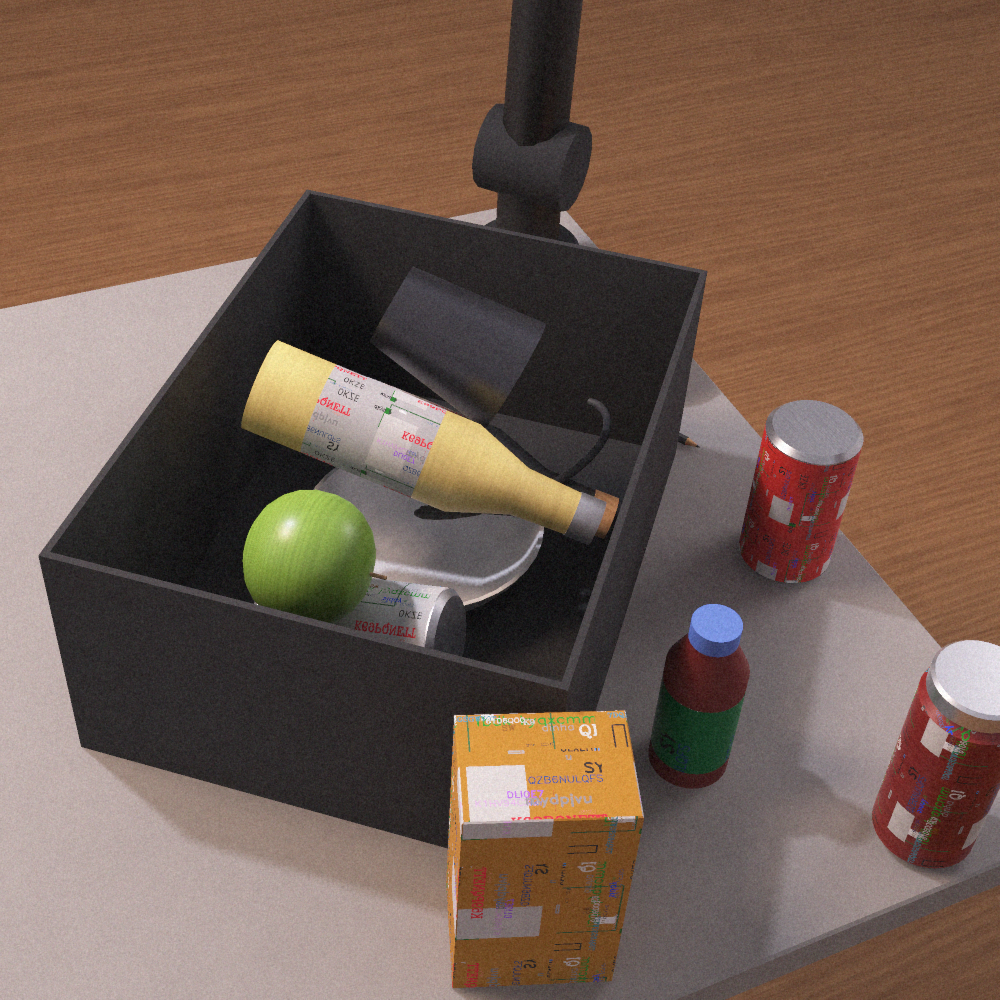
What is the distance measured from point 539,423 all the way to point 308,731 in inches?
15.87

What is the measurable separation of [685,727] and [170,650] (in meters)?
0.306

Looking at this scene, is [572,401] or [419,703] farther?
[572,401]

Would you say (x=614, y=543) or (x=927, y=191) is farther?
(x=927, y=191)

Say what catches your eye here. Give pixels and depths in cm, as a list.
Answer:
- cup (457, 343): 97.4 cm
- can (799, 490): 101.6 cm

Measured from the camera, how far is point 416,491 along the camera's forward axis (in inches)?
37.20

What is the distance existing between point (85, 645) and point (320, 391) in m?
0.206

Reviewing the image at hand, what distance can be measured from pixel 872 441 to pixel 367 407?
152.6cm

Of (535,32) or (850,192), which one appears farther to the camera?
(850,192)

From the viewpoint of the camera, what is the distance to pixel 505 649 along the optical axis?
1.019 metres

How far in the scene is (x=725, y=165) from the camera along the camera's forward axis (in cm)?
288.6

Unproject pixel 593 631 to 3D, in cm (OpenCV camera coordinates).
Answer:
(5.2, 7.3, 84.3)

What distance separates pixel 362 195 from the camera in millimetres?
2744

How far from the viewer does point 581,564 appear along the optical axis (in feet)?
3.546

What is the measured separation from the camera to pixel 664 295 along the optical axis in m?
1.081

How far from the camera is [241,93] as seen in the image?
2.992m

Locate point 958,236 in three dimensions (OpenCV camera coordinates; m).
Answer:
(0.831, -0.478, 2.746)

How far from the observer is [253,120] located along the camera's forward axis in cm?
291.8
